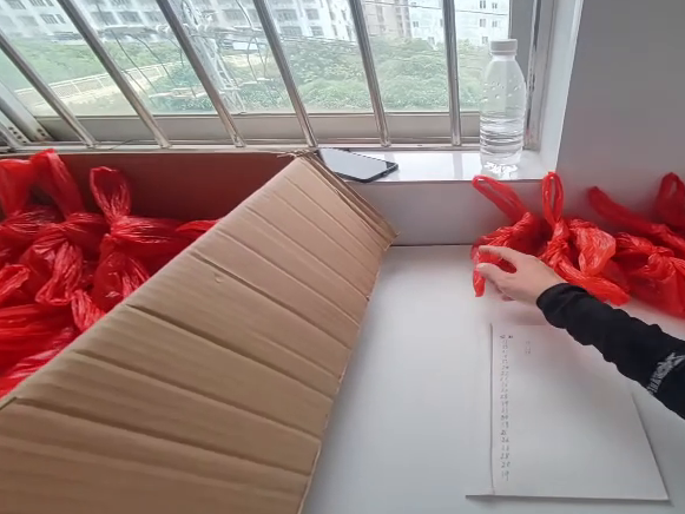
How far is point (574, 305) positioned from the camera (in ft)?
0.98

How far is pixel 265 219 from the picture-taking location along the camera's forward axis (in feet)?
1.31

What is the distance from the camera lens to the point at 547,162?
525mm

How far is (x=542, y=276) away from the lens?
0.35 m

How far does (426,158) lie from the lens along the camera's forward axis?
0.66 meters

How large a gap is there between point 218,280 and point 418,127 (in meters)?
0.57

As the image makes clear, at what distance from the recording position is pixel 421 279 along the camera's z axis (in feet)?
1.84

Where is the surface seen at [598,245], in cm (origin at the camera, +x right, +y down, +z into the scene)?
(31.1, -1.4, 39.6)

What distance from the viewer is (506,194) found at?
495mm

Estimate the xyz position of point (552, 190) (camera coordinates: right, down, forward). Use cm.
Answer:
(29.3, -12.6, 47.2)

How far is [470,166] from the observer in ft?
2.19

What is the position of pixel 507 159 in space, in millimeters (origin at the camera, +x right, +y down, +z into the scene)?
(234, -192, 499)

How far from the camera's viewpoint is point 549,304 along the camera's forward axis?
32.3 cm
